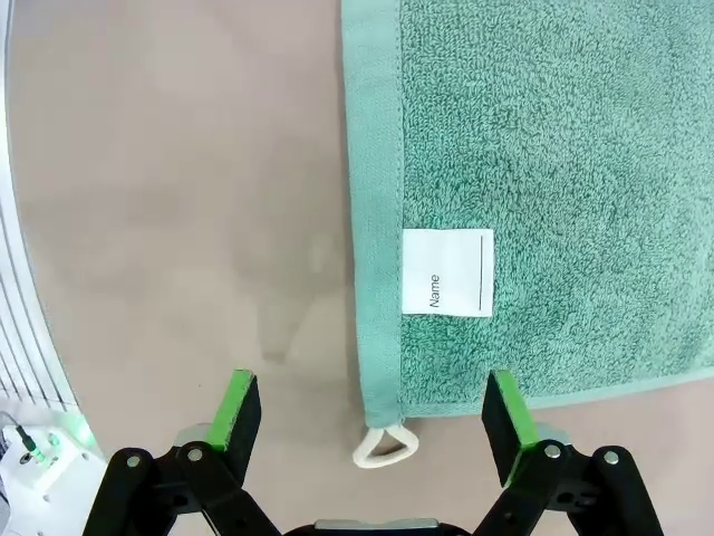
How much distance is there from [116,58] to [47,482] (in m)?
0.437

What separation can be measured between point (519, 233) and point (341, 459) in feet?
0.417

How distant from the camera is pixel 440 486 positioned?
0.603 feet

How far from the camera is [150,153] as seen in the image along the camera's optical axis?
0.129 metres

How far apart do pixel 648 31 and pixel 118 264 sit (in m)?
0.230

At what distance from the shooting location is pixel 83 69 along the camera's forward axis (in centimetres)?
11.6

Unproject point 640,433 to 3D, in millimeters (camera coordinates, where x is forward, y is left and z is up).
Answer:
(173, -156, -87)

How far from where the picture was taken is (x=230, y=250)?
14.2 centimetres

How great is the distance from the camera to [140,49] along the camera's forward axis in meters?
0.114

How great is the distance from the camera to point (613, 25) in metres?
0.105

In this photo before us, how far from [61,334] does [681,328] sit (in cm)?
30.0

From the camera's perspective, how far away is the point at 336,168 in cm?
13.1

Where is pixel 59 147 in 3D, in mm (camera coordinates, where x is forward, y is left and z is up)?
(127, 122, 53)

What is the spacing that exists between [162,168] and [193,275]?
0.138 ft

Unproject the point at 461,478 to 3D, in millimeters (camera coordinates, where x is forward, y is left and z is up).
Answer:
(181, -51, -101)

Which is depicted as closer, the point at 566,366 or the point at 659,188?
the point at 659,188

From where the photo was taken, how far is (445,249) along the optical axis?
0.452 feet

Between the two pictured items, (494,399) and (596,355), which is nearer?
(494,399)

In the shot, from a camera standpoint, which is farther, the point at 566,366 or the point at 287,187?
the point at 566,366

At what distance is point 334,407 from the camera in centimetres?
16.6

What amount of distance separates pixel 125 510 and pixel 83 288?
0.117 meters
